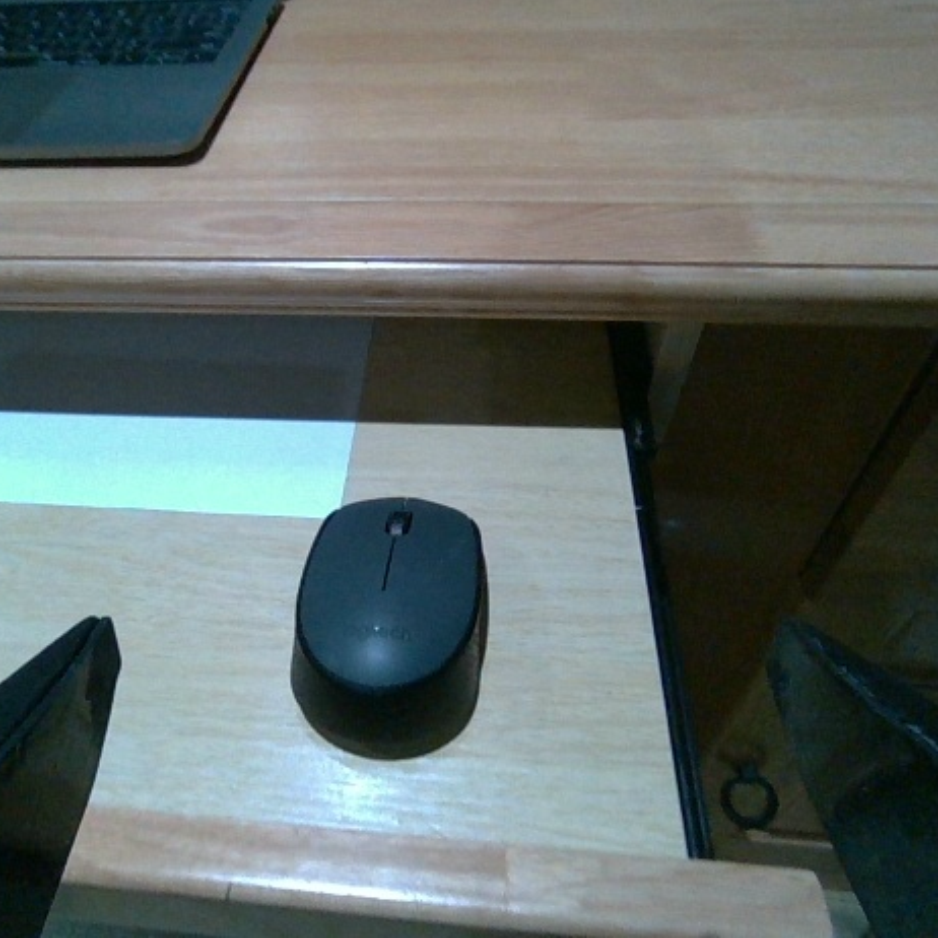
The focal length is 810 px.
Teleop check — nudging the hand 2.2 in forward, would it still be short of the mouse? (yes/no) yes
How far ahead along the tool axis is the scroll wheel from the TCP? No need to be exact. Close to 6 in.
